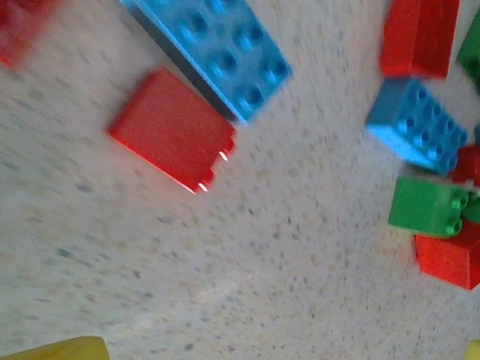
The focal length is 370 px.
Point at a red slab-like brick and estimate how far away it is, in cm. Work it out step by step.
Position in the image: (170, 129)
Edges: (152, 165), (199, 96)
Apparent size = sqrt((199 - 152)^2 + (165 - 96)^2) = 83 px
Physical size: about 3.2 cm
Depth = focal length * physical size / apparent size = 370 * 3.2 / 83 = 14.3 cm
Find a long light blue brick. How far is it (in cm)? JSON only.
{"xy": [217, 45], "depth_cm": 13.4}
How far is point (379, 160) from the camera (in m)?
0.22
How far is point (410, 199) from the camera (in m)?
0.23
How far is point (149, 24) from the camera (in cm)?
13.2
